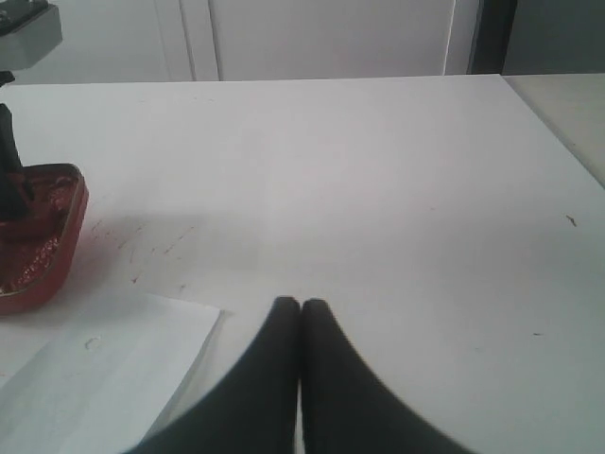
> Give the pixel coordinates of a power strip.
not visible
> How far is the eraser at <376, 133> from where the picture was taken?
can't see any eraser
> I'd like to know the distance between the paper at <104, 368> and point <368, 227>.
23.3 centimeters
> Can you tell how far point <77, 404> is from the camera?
29.2 centimeters
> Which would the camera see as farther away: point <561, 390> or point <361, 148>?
point <361, 148>
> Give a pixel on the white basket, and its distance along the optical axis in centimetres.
no white basket in this image
